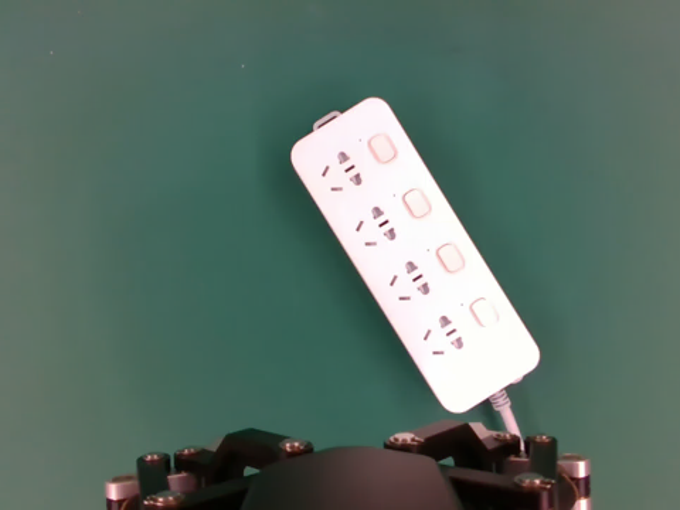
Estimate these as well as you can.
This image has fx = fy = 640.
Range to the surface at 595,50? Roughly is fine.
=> 0.45 m
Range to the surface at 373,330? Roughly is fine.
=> 0.45 m
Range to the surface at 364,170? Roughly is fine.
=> 0.42 m
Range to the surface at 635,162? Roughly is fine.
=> 0.45 m
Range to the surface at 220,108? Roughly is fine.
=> 0.45 m
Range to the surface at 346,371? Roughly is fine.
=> 0.45 m
